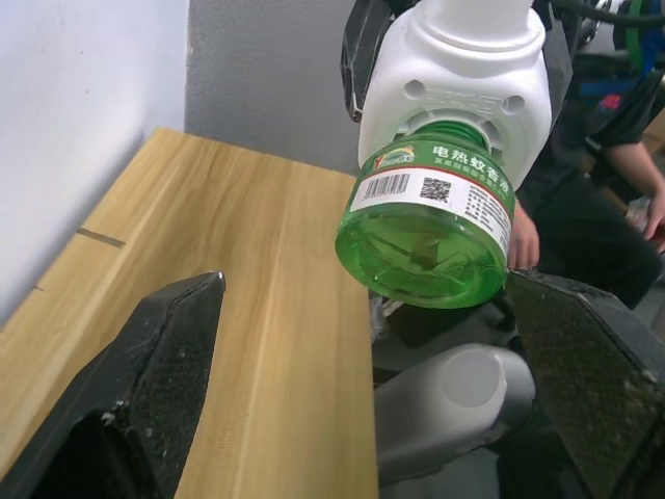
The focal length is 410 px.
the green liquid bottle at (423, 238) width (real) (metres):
0.038
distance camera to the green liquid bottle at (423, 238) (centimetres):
9.4
